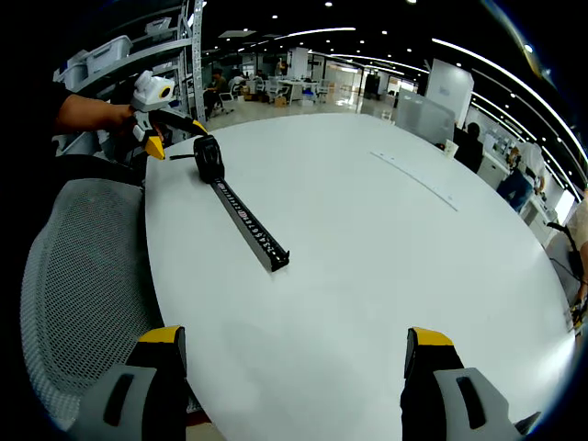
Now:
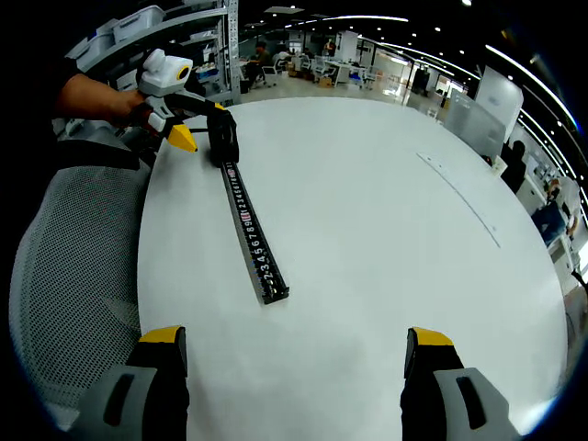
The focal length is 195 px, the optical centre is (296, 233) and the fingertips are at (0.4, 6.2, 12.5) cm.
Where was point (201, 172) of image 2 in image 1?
[193, 188]
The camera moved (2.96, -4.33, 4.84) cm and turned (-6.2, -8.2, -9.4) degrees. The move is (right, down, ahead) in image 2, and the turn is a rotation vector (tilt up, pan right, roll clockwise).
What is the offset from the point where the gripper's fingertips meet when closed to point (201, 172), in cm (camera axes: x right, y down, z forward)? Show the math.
In image 1: (193, 188)
Lens distortion: large, but it mostly cancels out here
Without the rotation = (193, 188) rotated by (6.2, 8.2, 9.4) degrees = (233, 155)
Parallax in x = 233 − 201 = 32 px
Pixels from centre = 233 − 296 = -63 px
Depth = (focal length × move right − pixels from centre × move ahead) ÷ parallax = (195 × 2.96 − (-63) × 4.84) ÷ 32 = (577.2 − (-304.92)) ÷ 32 = 882.12 ÷ 32 = 27.6 cm
Right of the camera ≈ -15.3 cm
Down from the camera ≈ -9.8 cm
Offset = (right, down, depth) − fingertips = (-15.3, -9.8, 27.6) − (0.4, 6.2, 12.5) = (-15.7, -16.0, 15.1) cm
Is that point where the fingertips would close? no
